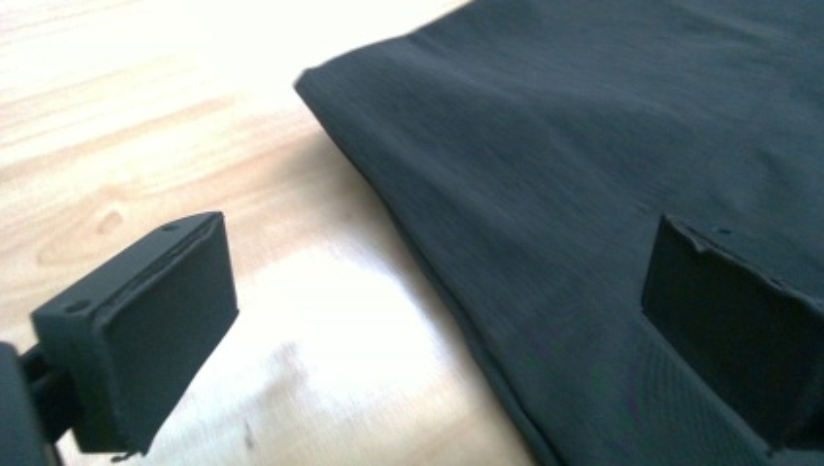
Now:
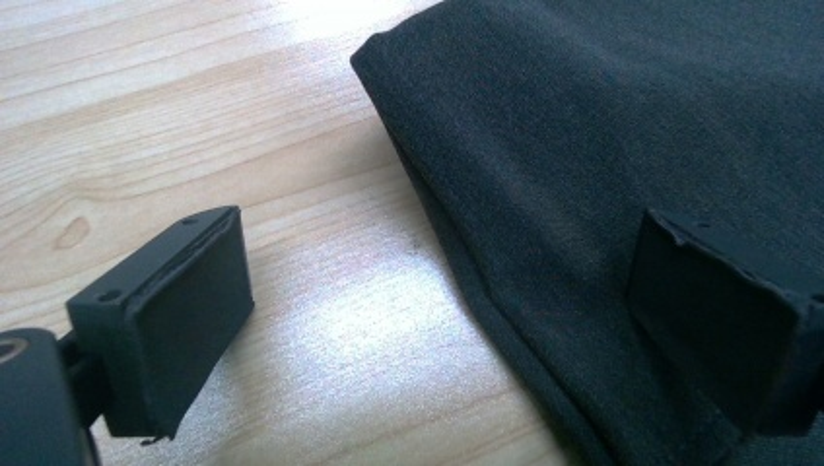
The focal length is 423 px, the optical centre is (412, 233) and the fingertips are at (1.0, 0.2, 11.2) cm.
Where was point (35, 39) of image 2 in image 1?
[60, 85]
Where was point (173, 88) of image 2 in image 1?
[170, 118]
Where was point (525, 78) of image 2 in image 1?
[422, 96]
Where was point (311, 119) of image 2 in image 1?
[273, 136]
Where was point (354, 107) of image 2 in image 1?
[303, 127]
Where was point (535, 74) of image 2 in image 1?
[429, 93]
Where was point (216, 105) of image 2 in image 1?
[202, 129]
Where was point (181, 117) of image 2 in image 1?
[177, 138]
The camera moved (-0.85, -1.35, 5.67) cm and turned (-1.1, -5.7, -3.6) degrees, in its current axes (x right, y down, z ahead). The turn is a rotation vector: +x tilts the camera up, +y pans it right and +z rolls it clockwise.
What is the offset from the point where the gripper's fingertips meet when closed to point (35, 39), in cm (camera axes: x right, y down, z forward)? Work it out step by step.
Same point in image 1: (60, 85)
Lens distortion: small
Without the rotation = (60, 85) rotated by (1.1, 5.7, 3.6) degrees = (133, 68)
Shift in x = 133 − 35 = 98 px
Pixels from centre = 133 − 412 = -279 px
Depth = (focal length × move right − pixels from centre × move ahead) ÷ shift = (423 × (-0.85) − (-279) × 5.67) ÷ 98 = (-359.55 − (-1581.93)) ÷ 98 = 1222.38 ÷ 98 = 12.5 cm
Right of the camera = (x − centre x) × depth ÷ focal length = (35 − 412) × 12.5 ÷ 423 = -11.1 cm
Down from the camera = (y − centre y) × depth ÷ focal length = (39 − 233) × 12.5 ÷ 423 = -5.7 cm
Offset = (right, down, depth) − fingertips = (-11.1, -5.7, 12.5) − (1.0, 0.2, 11.2) = (-12.1, -5.9, 1.3) cm
Would the fingertips close on that exact spot? no
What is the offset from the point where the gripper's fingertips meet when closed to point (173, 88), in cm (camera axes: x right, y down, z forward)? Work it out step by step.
Same point in image 1: (170, 118)
Lens distortion: small
Without the rotation = (170, 118) rotated by (1.1, 5.7, 3.6) degrees = (229, 102)
Shift in x = 229 − 173 = 56 px
Pixels from centre = 229 − 412 = -183 px
Depth = (focal length × move right − pixels from centre × move ahead) ÷ shift = (423 × (-0.85) − (-183) × 5.67) ÷ 56 = (-359.55 − (-1037.61)) ÷ 56 = 678.06 ÷ 56 = 12.1 cm
Right of the camera = (x − centre x) × depth ÷ focal length = (173 − 412) × 12.1 ÷ 423 = -6.8 cm
Down from the camera = (y − centre y) × depth ÷ focal length = (88 − 233) × 12.1 ÷ 423 = -4.1 cm
Offset = (right, down, depth) − fingertips = (-6.8, -4.1, 12.1) − (1.0, 0.2, 11.2) = (-7.8, -4.3, 0.9) cm
Would the fingertips close on that exact spot? no
